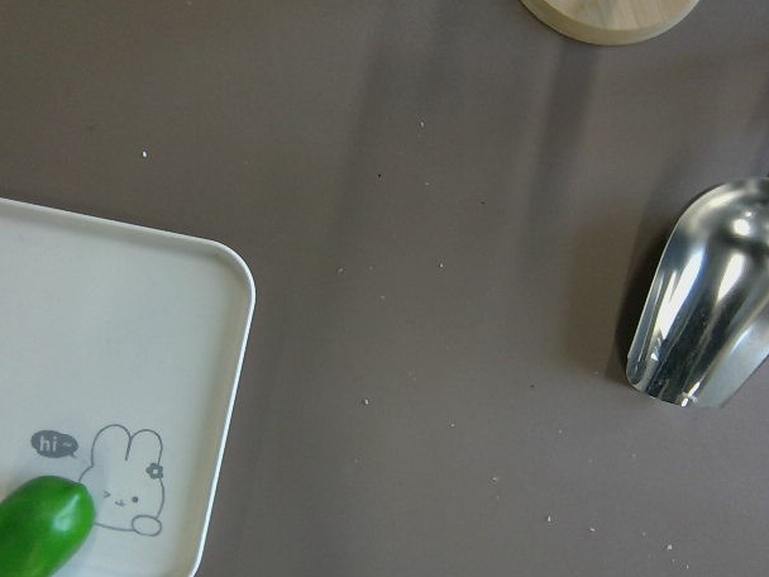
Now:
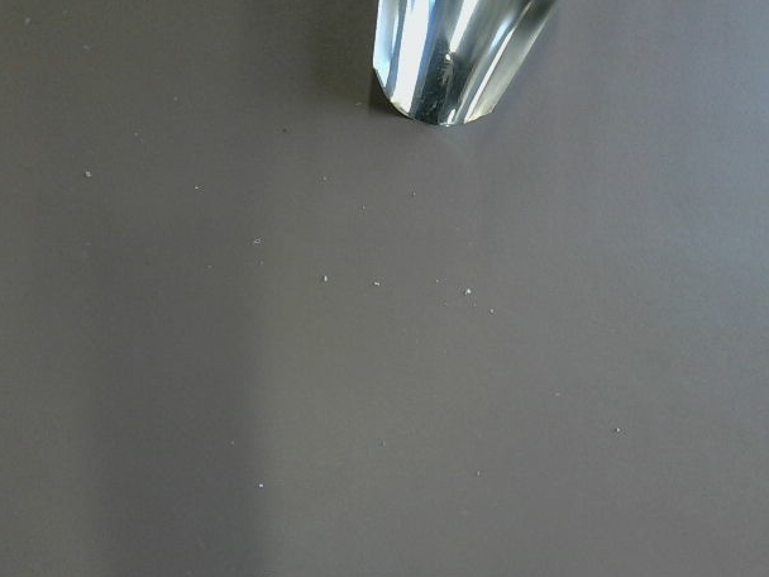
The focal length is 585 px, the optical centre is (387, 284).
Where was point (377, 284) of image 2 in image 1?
[593, 529]
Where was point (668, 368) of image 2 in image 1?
out of view
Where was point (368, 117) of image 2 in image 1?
[604, 384]
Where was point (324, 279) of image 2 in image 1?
[548, 518]
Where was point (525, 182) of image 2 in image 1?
[730, 456]
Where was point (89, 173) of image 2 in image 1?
[367, 401]
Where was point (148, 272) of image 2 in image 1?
[401, 492]
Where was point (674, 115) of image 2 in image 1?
out of view
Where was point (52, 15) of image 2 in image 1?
[360, 268]
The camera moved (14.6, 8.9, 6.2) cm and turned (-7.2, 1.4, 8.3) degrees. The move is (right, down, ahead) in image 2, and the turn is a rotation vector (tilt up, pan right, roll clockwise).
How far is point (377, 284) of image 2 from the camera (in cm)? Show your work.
Same point in image 1: (593, 529)
Lens distortion: small
Without the rotation = (593, 529) rotated by (7.2, -1.4, -8.3) degrees = (596, 416)
Shift in x = 596 - 377 = 219 px
Pixels from centre = 596 - 387 = 209 px
Depth = (focal length * move right - pixels from centre * move ahead) / shift = (585 * 14.6 - 209 * 6.2) / 219 = (8541 - 1295.8) / 219 = 7245.2 / 219 = 33.1 cm
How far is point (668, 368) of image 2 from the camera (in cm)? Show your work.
Same point in image 1: out of view, so can't triangulate
Estimated depth ~ 34.6 cm
